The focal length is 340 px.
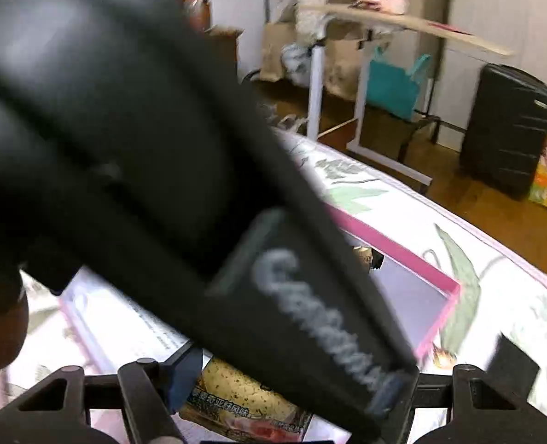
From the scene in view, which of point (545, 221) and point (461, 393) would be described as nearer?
point (461, 393)

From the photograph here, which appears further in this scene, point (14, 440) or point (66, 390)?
point (66, 390)

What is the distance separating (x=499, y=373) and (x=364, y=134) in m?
1.315

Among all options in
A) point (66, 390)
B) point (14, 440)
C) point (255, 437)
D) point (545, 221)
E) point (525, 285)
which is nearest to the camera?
point (14, 440)

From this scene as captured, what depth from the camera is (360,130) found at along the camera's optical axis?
1.432m

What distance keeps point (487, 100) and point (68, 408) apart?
5.143ft

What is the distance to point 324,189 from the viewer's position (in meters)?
0.543

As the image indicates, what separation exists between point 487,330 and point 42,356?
51.5 centimetres

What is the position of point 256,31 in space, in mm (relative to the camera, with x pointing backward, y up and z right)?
(-1733, 1087, -90)

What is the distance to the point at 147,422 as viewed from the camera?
59 mm

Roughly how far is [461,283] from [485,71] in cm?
119.3

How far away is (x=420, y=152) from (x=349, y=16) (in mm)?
842

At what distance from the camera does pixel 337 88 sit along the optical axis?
1567 mm

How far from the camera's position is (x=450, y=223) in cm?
49.6

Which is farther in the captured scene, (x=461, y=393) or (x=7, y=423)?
(x=461, y=393)

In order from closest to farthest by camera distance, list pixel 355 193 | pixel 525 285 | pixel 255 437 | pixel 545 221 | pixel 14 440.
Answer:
pixel 14 440 < pixel 255 437 < pixel 525 285 < pixel 355 193 < pixel 545 221

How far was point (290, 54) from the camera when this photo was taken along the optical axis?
1.630m

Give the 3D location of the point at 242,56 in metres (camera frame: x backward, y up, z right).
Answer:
(-1.769, 0.938, -0.166)

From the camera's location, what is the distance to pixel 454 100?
1440 mm

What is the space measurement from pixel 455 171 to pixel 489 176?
16.8 cm

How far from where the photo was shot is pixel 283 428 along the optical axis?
10.7cm

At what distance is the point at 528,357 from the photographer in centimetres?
29.7

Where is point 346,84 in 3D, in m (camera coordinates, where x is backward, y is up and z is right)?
(-1.510, 0.657, 0.338)
